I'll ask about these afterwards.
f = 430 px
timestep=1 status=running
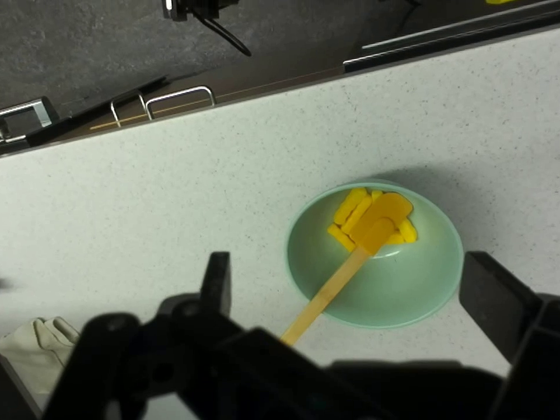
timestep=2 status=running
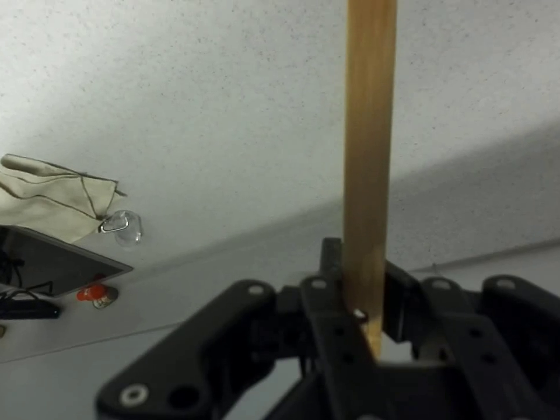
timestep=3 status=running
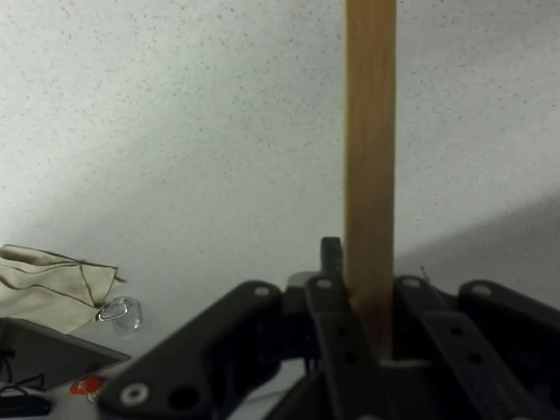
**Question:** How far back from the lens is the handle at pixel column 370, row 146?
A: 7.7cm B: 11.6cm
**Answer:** B

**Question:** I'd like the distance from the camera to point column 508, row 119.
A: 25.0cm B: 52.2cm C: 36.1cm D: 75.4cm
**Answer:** C

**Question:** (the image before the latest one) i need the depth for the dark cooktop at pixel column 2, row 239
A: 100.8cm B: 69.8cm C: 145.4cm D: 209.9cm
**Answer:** B

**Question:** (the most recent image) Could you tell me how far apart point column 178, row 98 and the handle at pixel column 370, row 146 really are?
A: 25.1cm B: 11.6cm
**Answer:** A

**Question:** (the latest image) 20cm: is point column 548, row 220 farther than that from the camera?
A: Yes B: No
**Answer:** A

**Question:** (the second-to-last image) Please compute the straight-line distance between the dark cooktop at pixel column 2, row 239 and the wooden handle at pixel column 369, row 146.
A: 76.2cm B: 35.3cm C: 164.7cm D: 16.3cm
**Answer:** A

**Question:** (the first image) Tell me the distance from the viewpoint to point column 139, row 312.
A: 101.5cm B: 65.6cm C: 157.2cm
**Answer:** B

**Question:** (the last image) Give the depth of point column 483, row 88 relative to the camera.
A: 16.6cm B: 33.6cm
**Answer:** B

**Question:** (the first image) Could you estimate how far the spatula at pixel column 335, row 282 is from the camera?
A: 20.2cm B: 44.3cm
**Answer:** B

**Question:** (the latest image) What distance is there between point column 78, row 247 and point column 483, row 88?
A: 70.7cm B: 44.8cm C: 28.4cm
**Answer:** B

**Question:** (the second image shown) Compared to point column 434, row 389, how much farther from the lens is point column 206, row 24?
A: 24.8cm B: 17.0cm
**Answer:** A

